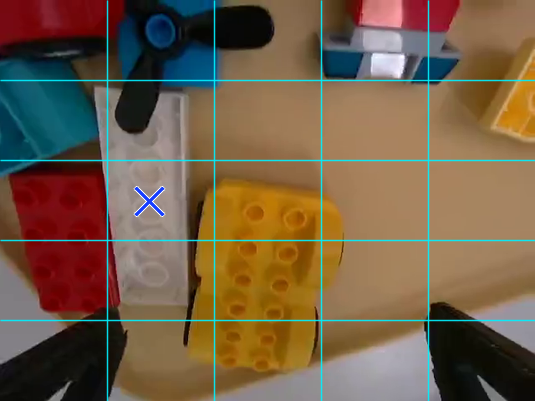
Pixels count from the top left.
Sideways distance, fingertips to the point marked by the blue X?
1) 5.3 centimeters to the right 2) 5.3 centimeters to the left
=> 2
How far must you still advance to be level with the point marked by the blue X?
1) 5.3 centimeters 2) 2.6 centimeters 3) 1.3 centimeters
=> 1
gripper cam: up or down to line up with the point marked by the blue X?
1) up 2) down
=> 1
